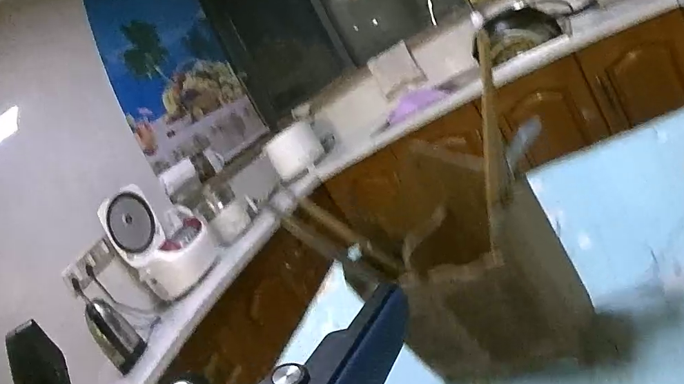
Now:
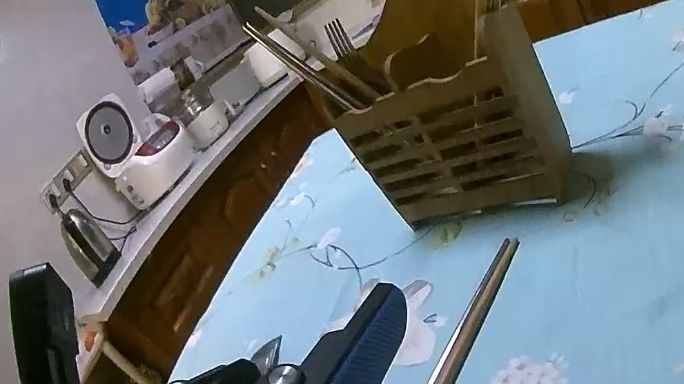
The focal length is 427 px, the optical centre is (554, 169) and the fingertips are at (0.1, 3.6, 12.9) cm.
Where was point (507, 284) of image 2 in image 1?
out of view
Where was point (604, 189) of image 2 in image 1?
[626, 355]
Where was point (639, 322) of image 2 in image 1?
out of view
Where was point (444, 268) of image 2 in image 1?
out of view
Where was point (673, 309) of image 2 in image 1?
out of view
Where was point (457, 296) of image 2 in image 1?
out of view
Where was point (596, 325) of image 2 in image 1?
out of view
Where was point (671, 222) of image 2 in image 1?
out of view
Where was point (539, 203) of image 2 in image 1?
[564, 363]
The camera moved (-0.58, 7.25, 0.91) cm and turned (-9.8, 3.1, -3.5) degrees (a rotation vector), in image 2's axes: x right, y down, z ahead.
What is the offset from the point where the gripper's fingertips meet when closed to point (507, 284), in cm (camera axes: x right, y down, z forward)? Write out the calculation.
In image 1: out of view, so can't triangulate
Depth ≈ 26.2 cm
Right of the camera ≈ -3.0 cm
Down from the camera ≈ 7.3 cm
From the fingertips = (right, down, depth) - fingertips = (-3.0, 7.3, 26.2) - (0.1, 3.6, 12.9) = (-3.1, 3.7, 13.3) cm
Between the fingers? no
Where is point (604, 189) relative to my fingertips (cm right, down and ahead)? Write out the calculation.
In image 1: (626, 355)
Lens distortion: too large to triangulate
Depth ≈ 29.8 cm
Right of the camera = (x - centre x) × depth / focal length = (604 - 554) × 29.8 / 427 = 3.5 cm
Down from the camera = (y - centre y) × depth / focal length = (189 - 169) × 29.8 / 427 = 1.4 cm
From the fingertips = (right, down, depth) - fingertips = (3.5, 1.4, 29.8) - (0.1, 3.6, 12.9) = (3.4, -2.2, 16.9) cm
Between the fingers? no
